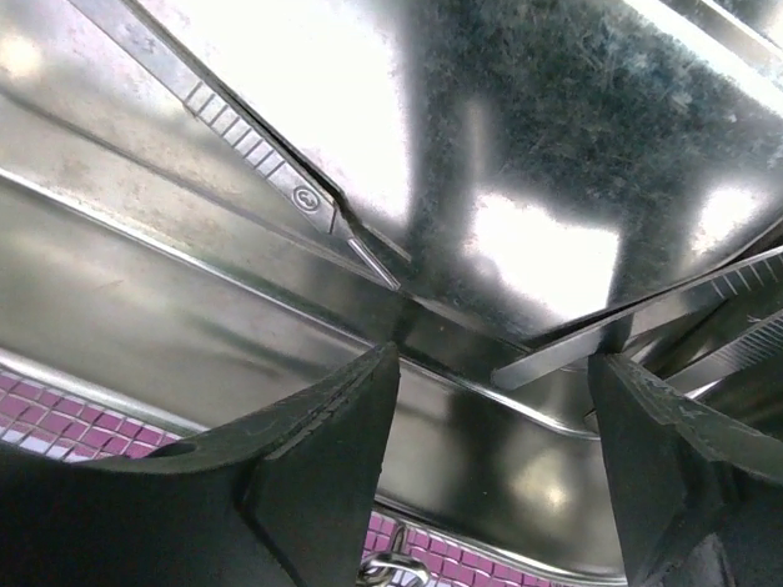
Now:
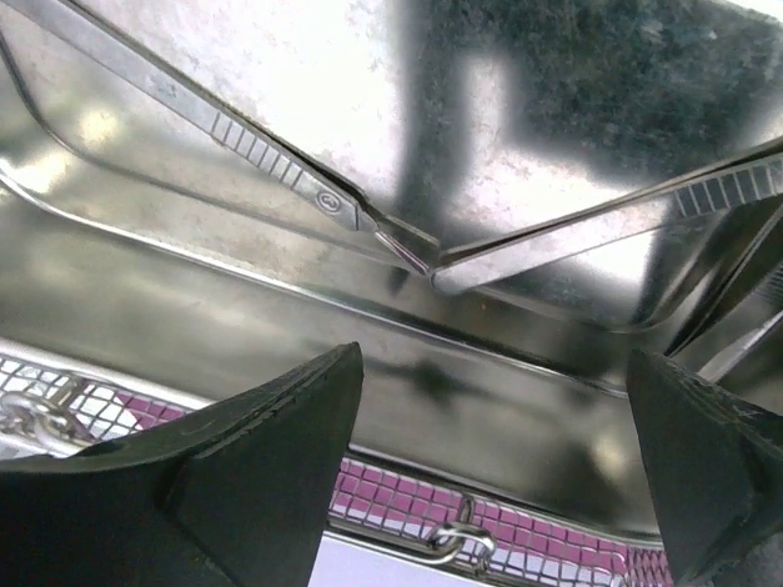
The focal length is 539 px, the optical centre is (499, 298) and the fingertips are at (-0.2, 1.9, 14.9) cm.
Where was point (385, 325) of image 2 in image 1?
[329, 332]
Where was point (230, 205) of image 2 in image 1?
[183, 180]
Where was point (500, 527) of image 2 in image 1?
[429, 557]
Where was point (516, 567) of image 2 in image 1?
out of view
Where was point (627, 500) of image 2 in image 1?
[557, 535]
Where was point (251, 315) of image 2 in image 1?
[181, 303]
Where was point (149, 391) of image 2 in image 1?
[47, 379]
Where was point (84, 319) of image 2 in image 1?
out of view
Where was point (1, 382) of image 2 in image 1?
out of view
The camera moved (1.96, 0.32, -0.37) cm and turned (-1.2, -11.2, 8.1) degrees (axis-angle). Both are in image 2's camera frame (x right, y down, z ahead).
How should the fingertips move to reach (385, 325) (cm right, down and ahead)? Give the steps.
Same point in image 1: (329, 332)
Lens distortion: small
Corrected for the turn = (329, 332) rotated by (1.2, 11.2, -8.1) degrees = (445, 335)
Parallax in x = 445 - 385 = 60 px
Pixels from centre = 445 - 499 = -54 px
Depth = (focal length * move right - pixels from centre * move ahead) / parallax = (539 * 1.96 - (-54) * (-0.37)) / 60 = (1056.44 - 19.98) / 60 = 1036.46 / 60 = 17.3 cm
Right of the camera = (x - centre x) * depth / focal length = (385 - 499) * 17.3 / 539 = -3.7 cm
Down from the camera = (y - centre y) * depth / focal length = (325 - 298) * 17.3 / 539 = 0.9 cm
From the fingertips = (right, down, depth) - fingertips = (-3.7, 0.9, 17.3) - (-0.2, 1.9, 14.9) = (-3.5, -1.0, 2.4) cm
Between the fingers? no
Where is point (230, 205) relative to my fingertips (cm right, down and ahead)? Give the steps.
Same point in image 1: (183, 180)
Lens distortion: small
Corrected for the turn = (183, 180) rotated by (1.2, 11.2, -8.1) degrees = (298, 214)
Parallax in x = 298 - 230 = 68 px
Pixels from centre = 298 - 499 = -201 px
Depth = (focal length * move right - pixels from centre * move ahead) / parallax = (539 * 1.96 - (-201) * (-0.37)) / 68 = (1056.44 - 74.37) / 68 = 982.07 / 68 = 14.4 cm
Right of the camera = (x - centre x) * depth / focal length = (230 - 499) * 14.4 / 539 = -7.2 cm
Down from the camera = (y - centre y) * depth / focal length = (205 - 298) * 14.4 / 539 = -2.5 cm
From the fingertips = (right, down, depth) - fingertips = (-7.2, -2.5, 14.4) - (-0.2, 1.9, 14.9) = (-7.0, -4.4, -0.5) cm
Between the fingers? no
